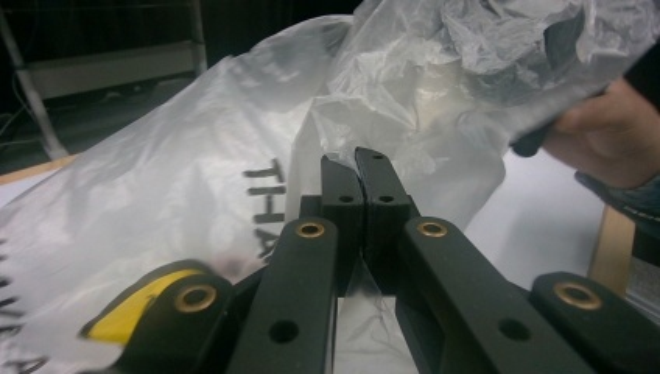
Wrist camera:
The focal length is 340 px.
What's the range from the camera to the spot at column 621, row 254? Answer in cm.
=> Close to 38 cm.
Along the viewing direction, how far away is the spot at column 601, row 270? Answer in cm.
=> Maybe 35 cm.
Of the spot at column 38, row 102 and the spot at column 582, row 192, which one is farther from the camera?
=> The spot at column 38, row 102 is deeper.
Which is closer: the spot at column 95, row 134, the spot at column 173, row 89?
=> The spot at column 95, row 134 is the nearer one.
